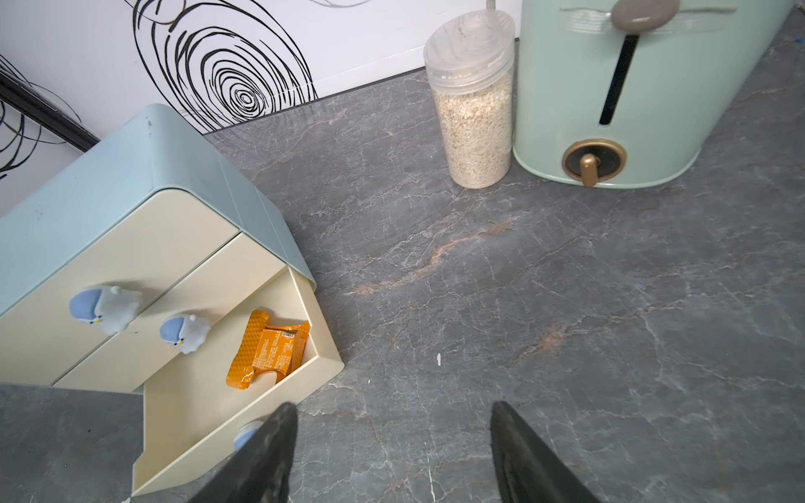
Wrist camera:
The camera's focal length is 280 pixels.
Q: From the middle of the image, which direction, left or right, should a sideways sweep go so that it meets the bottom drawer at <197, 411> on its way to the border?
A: left
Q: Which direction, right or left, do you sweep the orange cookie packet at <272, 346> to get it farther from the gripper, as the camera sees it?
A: left
